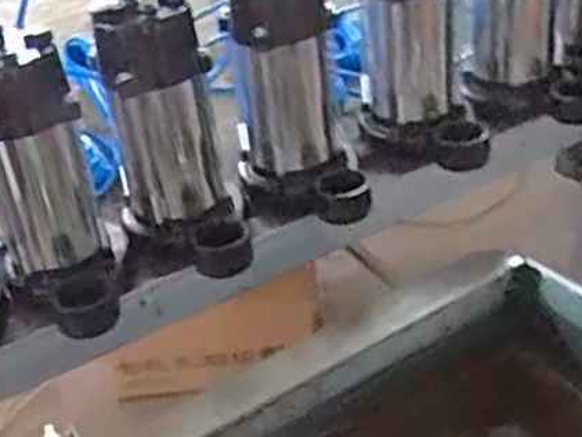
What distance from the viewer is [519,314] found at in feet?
2.552

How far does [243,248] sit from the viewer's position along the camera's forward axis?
30.64 inches

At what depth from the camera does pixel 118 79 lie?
73.9 centimetres

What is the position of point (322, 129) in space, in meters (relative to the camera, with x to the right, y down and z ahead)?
(0.032, -0.090, 0.882)

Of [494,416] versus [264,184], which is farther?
[264,184]

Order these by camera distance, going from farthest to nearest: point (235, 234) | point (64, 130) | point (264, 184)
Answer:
point (264, 184), point (235, 234), point (64, 130)

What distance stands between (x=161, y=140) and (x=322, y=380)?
0.268 m

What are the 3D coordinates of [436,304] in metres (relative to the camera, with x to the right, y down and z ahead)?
(0.128, 0.077, 0.769)

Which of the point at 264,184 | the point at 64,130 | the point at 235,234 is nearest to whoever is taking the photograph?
the point at 64,130

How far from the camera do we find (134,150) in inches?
31.39

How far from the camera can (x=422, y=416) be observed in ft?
2.486

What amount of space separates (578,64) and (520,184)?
1.085 meters

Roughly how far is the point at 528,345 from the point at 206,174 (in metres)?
0.336

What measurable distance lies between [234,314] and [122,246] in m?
0.939

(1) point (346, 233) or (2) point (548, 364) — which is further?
(1) point (346, 233)

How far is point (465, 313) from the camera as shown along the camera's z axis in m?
0.783

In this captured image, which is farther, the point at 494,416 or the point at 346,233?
the point at 346,233

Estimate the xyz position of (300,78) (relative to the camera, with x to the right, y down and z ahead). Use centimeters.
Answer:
(0.9, -13.4, 83.3)

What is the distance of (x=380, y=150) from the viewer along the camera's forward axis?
3.211 ft

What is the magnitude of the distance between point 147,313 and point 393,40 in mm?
393

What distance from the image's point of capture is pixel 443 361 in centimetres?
76.4

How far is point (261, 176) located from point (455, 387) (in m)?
0.299

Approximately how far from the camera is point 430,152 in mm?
921
